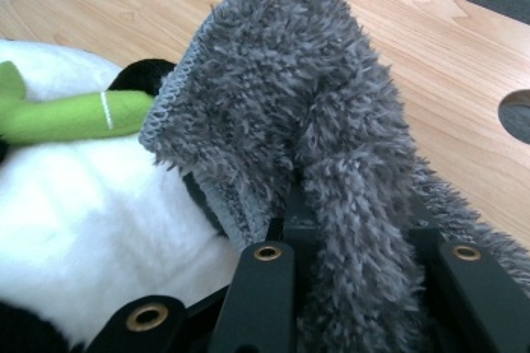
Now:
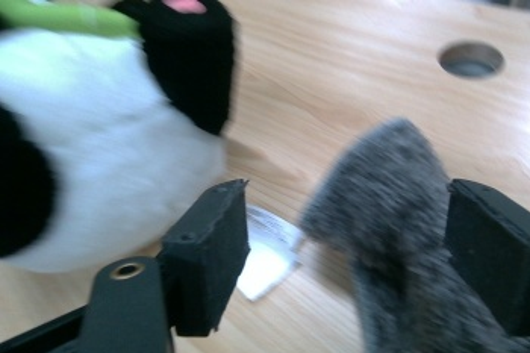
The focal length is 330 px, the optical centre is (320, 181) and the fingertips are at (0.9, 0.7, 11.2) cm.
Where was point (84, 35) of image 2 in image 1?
[97, 141]
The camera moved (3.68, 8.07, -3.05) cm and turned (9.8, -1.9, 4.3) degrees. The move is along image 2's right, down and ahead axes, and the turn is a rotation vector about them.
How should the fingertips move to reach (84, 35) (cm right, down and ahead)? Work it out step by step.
Same point in image 1: (97, 141)
Lens distortion: small
Corrected for the turn = (97, 141) rotated by (-9.8, 1.9, -4.3) degrees = (113, 214)
Shift in y = 214 - 35 = 179 px
Pixels from centre = 214 - 181 = 33 px
Depth = (focal length * move down - pixels from centre * move ahead) / shift = (330 * 8.07 - 33 * (-3.05)) / 179 = (2663.1 - (-100.65)) / 179 = 2763.75 / 179 = 15.4 cm
Right of the camera = (x - centre x) * depth / focal length = (84 - 320) * 15.4 / 330 = -11.0 cm
Down from the camera = (y - centre y) * depth / focal length = (35 - 181) * 15.4 / 330 = -6.8 cm
From the fingertips = (right, down, depth) - fingertips = (-11.0, -6.8, 15.4) - (0.9, 0.7, 11.2) = (-11.9, -7.5, 4.2) cm
Is that point where the fingertips would close? no
